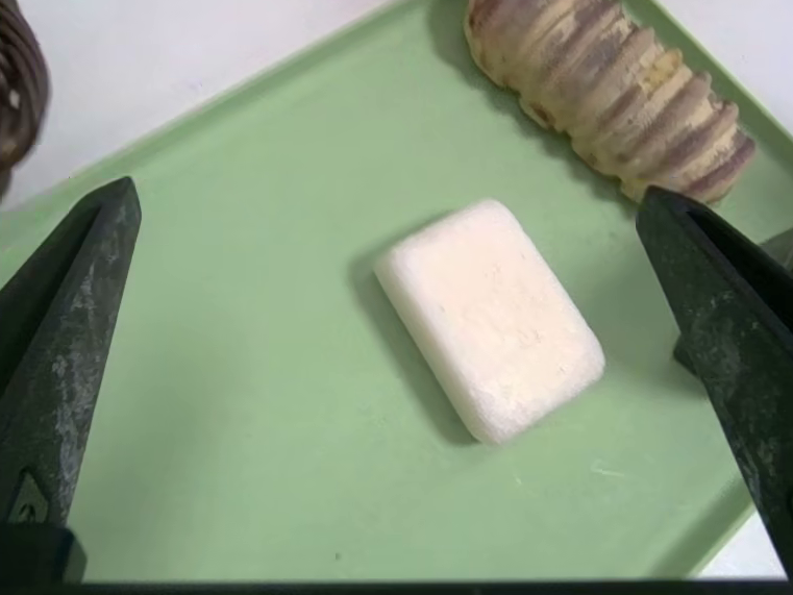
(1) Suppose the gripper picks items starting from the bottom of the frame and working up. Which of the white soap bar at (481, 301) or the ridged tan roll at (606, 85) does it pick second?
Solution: the ridged tan roll
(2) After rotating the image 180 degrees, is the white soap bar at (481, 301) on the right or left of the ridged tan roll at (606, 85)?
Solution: right
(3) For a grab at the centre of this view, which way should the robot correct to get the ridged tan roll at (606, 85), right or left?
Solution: right
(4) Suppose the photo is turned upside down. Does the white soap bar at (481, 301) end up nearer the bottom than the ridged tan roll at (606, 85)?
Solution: no
